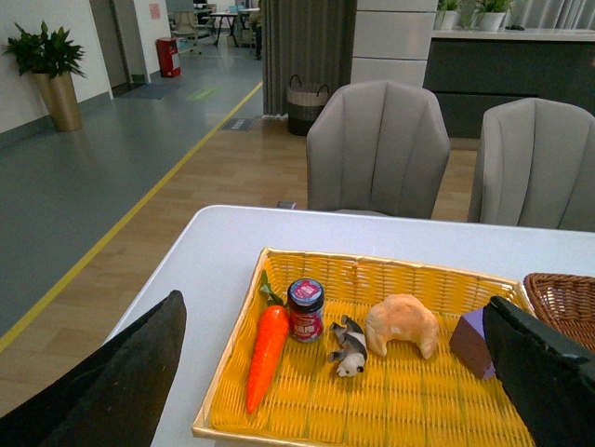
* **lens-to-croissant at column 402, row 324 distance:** 47.5 cm
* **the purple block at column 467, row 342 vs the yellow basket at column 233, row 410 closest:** The yellow basket
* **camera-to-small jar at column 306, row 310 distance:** 45.4 cm
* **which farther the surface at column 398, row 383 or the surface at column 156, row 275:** The surface at column 156, row 275
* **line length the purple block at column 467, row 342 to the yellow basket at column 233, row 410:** 29.1 cm
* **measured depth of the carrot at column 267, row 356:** 45.1 cm
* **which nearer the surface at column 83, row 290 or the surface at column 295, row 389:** The surface at column 295, row 389
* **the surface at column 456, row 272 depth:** 54.3 cm
